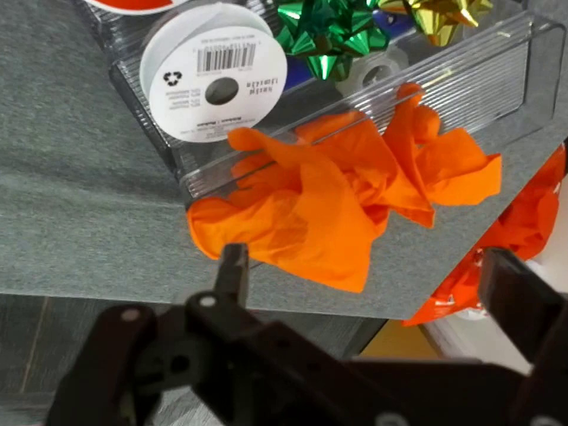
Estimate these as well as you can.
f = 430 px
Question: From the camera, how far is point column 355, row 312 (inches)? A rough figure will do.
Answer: The camera is 22 inches from point column 355, row 312.

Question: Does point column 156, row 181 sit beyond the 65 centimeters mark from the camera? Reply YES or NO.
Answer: NO

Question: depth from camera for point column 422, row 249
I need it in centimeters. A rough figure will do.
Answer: That's 52 centimeters.

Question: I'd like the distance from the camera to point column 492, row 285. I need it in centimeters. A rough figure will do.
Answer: Looks like 15 centimeters.

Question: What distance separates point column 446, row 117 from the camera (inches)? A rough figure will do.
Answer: Looks like 12 inches.

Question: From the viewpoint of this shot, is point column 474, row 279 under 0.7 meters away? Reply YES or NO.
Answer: NO

